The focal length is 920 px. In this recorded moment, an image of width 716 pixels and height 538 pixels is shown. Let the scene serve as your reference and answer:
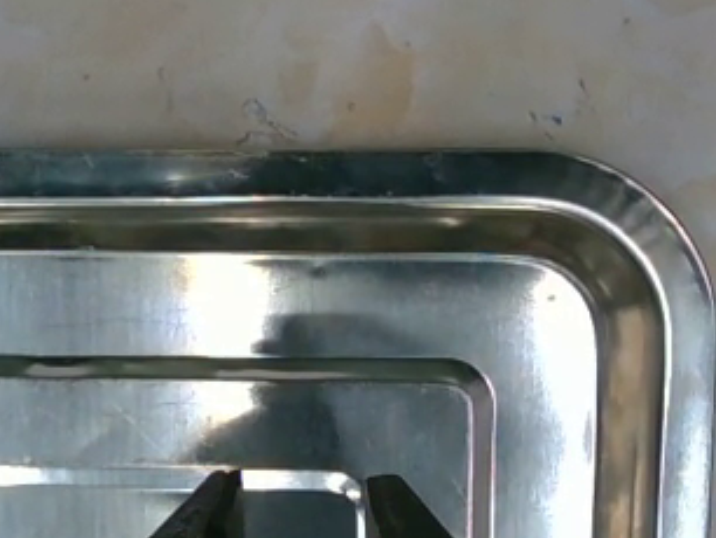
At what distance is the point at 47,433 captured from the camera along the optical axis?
0.606ft

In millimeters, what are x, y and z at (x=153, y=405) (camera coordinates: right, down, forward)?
(-42, 28, 185)

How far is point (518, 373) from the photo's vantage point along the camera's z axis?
0.185m

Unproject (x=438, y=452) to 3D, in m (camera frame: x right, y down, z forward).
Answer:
(0.016, 0.037, 0.185)

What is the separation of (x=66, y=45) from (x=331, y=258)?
0.068 metres

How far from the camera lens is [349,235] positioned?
0.606 ft

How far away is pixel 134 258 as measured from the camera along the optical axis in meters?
0.185

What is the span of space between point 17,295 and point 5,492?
0.041m

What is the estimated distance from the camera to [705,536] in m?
0.175

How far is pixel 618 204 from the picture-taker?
176 mm

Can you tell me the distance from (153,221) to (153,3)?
1.71 inches

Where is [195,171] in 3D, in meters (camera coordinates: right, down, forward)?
(-0.032, -0.018, 0.180)

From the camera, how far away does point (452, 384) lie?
185 mm

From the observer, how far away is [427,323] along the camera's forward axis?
0.185 m

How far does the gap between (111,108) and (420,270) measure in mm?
70

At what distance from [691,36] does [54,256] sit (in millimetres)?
134

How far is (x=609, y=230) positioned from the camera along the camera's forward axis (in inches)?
6.93
